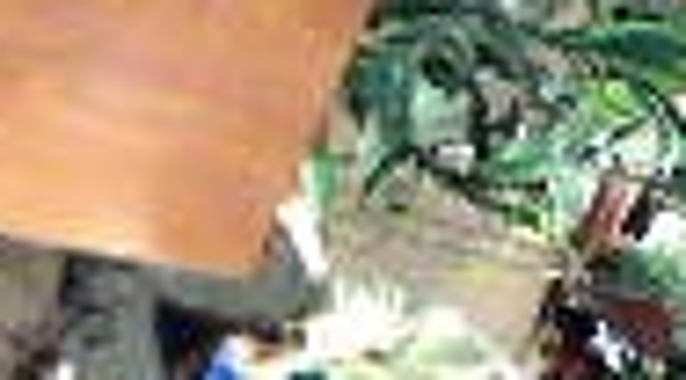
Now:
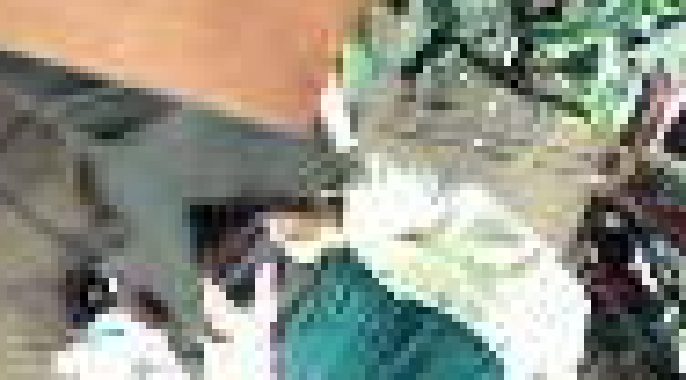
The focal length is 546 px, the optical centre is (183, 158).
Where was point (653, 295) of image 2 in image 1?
[615, 373]
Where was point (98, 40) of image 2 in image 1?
[35, 208]
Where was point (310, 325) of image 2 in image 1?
out of view
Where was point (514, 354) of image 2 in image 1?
out of view
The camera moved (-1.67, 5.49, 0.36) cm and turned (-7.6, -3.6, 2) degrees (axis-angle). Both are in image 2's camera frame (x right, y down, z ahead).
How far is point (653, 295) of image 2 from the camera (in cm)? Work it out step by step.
In image 1: (615, 373)
Lens distortion: too large to triangulate
Estimated depth ≈ 410.3 cm
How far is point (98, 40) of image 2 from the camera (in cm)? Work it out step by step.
In image 1: (35, 208)
Lens distortion: small
Corrected for the turn = (35, 208) rotated by (7.6, 3.6, -2) degrees = (72, 140)
Parallax in y = 140 - 40 = 100 px
Pixels from centre = 140 - 158 = -18 px
Depth = (focal length * move down - pixels from centre * move ahead) / parallax = (546 * 5.49 - (-18) * 0.36) / 100 = (2997.54 - (-6.48)) / 100 = 3004.02 / 100 = 30.0 cm
